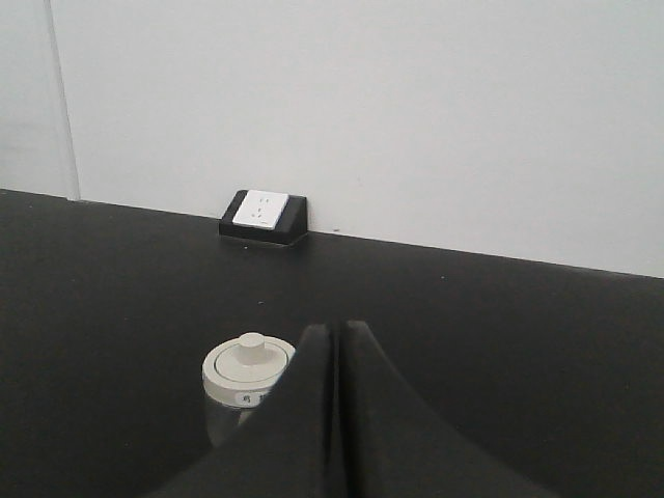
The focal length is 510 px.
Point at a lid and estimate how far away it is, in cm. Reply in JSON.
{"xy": [245, 365], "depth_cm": 43.0}
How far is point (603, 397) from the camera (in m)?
0.531
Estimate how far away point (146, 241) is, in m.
0.939
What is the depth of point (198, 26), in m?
0.954
